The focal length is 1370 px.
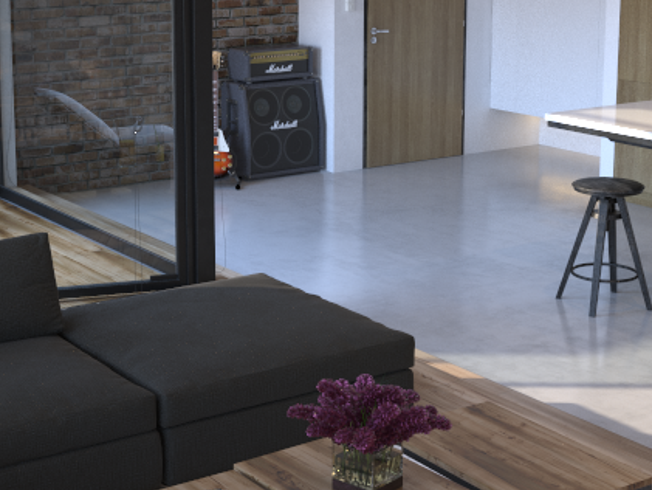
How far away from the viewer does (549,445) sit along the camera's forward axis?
3.87 m

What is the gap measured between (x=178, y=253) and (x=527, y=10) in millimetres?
4905

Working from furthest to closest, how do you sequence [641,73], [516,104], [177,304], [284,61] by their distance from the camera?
[516,104] > [284,61] > [641,73] > [177,304]

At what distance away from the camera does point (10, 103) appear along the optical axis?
6.17m

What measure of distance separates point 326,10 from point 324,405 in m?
6.93

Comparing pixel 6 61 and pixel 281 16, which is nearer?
pixel 6 61

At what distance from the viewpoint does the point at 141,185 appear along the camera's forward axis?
6.47 metres

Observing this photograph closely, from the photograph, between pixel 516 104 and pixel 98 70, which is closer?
pixel 98 70

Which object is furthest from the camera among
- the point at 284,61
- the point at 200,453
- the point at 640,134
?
the point at 284,61

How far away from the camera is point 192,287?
17.3 ft

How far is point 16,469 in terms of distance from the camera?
4.03 m

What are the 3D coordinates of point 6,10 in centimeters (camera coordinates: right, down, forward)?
(-143, -105, 607)

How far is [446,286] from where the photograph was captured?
24.2ft

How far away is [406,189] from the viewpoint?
31.8 ft

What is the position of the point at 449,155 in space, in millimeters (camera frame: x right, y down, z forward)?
(980, -709, 10894)

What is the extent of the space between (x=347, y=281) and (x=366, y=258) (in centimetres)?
49

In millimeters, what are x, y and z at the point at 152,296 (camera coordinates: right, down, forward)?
(-651, 192, 5155)

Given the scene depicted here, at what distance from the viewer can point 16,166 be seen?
20.5 ft

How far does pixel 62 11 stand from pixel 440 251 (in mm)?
2877

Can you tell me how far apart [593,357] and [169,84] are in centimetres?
231

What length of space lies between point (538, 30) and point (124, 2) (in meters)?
4.98

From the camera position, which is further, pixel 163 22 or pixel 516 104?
pixel 516 104

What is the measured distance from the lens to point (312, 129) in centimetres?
1019
